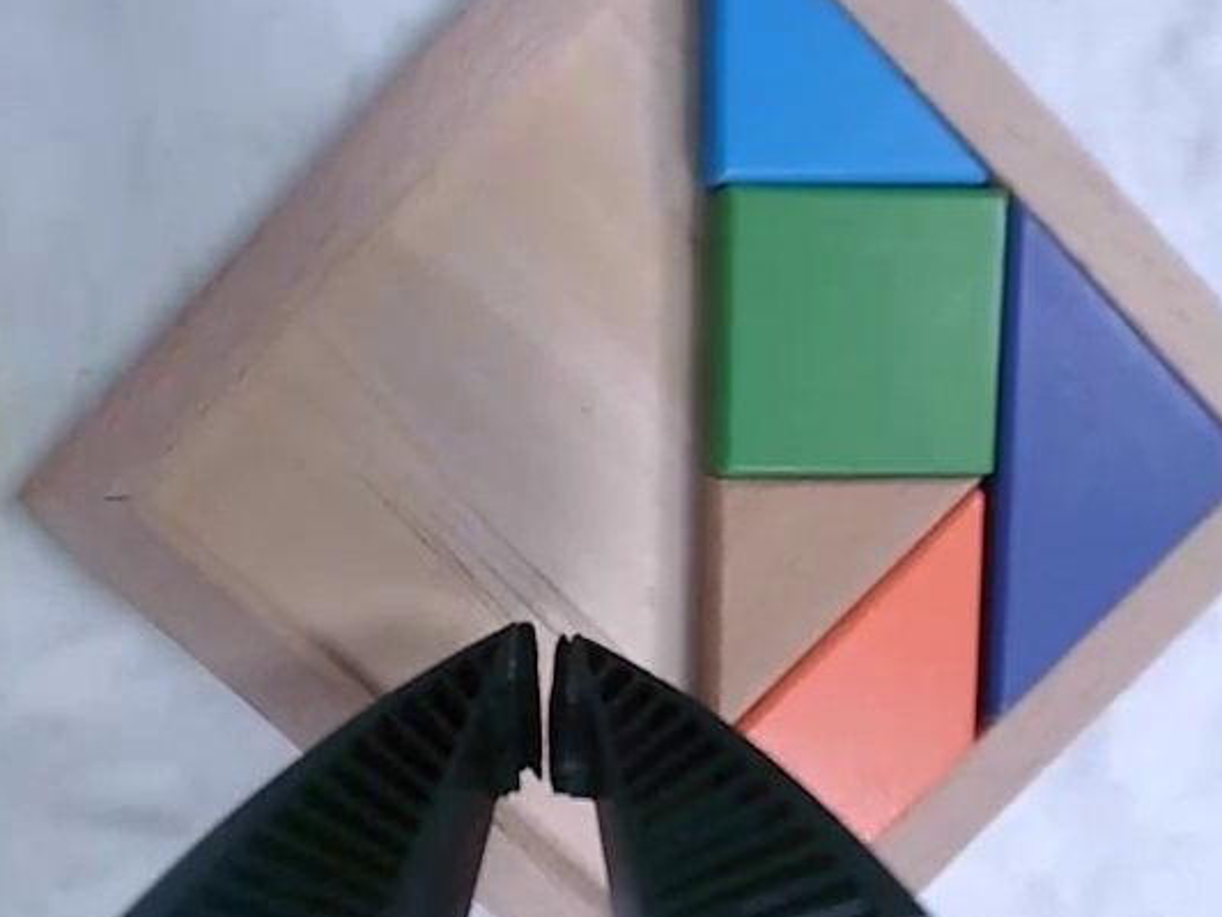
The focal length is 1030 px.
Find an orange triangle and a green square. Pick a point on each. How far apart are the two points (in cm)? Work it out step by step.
Orange triangle: pixel (876, 683), depth ~ 13.3 cm
Green square: pixel (853, 327), depth ~ 12.7 cm
Difference in the image plane ~ 4.5 cm
Depth difference = 13.3 - 12.7 = 0.6 cm
Total distance = sqrt(difference in the image plane**2 + depth difference**2) = sqrt(4.5**2 + 0.6**2) = 4.5 cm
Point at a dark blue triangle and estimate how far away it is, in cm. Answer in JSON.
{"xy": [1103, 453], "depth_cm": 13.2}
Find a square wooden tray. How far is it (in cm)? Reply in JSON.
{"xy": [403, 419], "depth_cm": 13.2}
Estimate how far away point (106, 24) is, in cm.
12.5
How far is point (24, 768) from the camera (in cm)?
13.5
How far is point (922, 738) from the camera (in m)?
0.14
